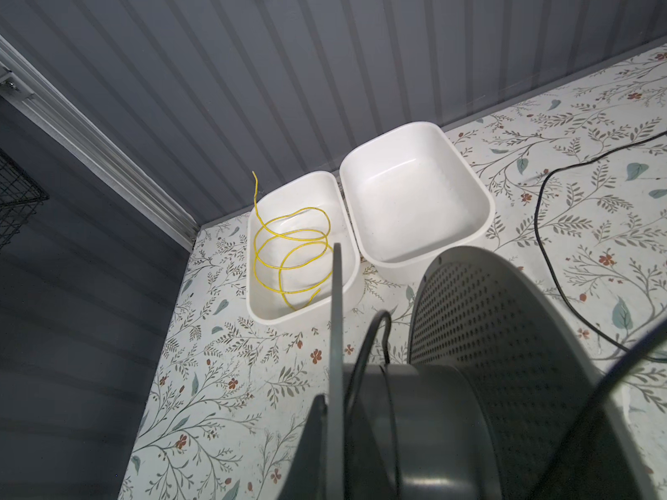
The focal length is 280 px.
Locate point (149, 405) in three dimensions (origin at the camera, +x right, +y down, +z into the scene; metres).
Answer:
(-0.277, 0.219, 0.424)

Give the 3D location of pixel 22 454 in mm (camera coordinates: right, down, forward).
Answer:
(-372, 229, 337)

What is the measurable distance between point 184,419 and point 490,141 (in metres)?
0.605

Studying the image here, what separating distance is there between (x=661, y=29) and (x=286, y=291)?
73.0 centimetres

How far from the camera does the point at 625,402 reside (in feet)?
0.776

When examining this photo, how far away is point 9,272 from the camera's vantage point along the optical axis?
14.54 inches

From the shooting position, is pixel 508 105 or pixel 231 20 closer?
pixel 231 20

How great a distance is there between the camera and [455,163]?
38.7cm

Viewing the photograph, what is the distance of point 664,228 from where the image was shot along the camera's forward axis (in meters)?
0.295

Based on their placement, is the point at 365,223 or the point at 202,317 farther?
the point at 202,317

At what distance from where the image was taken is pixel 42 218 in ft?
1.382

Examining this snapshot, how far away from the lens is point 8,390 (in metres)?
0.340

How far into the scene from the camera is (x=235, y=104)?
1.632 feet

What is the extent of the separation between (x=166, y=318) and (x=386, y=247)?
18.39 inches

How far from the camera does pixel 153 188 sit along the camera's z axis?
0.599 m

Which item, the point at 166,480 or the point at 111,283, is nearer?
the point at 166,480

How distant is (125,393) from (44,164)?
36.4cm

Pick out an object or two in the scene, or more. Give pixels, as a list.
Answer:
- white tub (350,268)
